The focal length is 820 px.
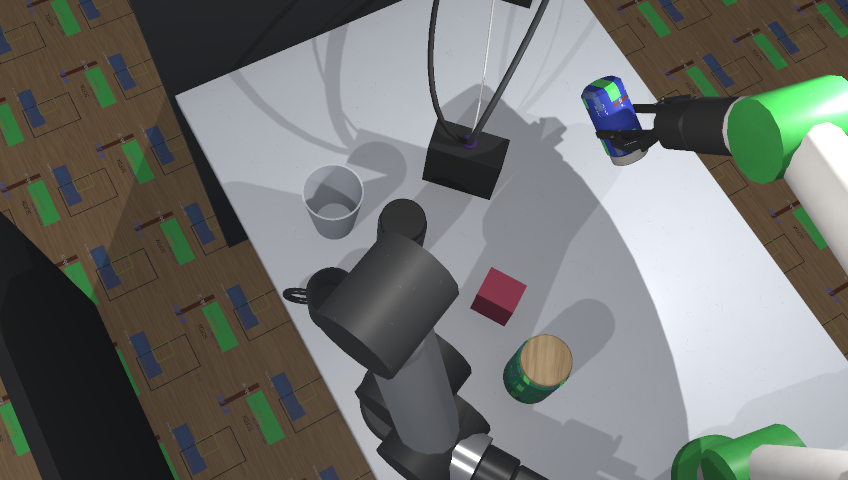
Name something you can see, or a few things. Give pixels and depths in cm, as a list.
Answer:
- jar (612, 115): 116.3 cm

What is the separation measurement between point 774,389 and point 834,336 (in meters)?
0.96

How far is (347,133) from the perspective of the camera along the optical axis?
4.530 ft

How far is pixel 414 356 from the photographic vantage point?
2.957ft

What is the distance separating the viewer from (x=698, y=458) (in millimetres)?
1200

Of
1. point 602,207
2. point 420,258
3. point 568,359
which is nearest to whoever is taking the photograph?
point 420,258

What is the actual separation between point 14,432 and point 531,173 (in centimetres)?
131.7

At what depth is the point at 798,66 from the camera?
7.835 feet

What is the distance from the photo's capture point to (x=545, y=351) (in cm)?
113.5

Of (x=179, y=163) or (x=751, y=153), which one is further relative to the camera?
(x=179, y=163)

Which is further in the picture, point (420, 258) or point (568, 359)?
point (568, 359)

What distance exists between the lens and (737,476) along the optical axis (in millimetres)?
1035

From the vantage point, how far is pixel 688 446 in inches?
47.56

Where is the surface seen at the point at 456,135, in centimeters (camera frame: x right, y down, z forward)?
(4.8, -15.6, 122.8)

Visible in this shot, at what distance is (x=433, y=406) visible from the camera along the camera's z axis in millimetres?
990

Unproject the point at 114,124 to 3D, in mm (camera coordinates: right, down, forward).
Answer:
(-806, -301, 2144)

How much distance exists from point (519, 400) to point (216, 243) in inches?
42.44

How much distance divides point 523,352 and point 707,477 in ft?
0.98
